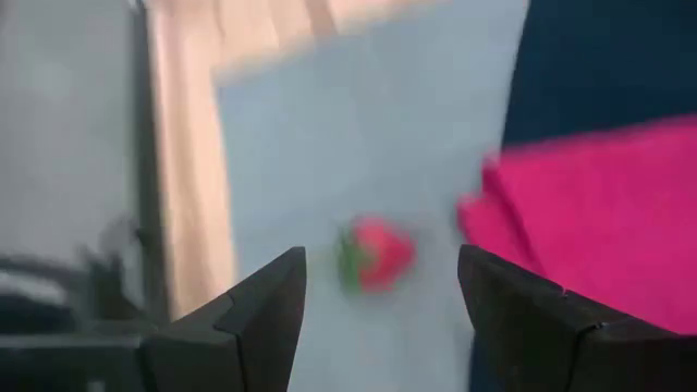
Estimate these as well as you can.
[request] How far ahead of the fingertips, along the approach axis, is the strawberry located at (374, 254)? Answer in a sentence.
[reply] Along where the gripper points, the separation between its tips and the strawberry located at (374, 254) is 0.062 meters.
[request] Can you confirm the jaws are lined up with the strawberry located at (374, 254) to within 0.02 meters? (yes/no)
[reply] no
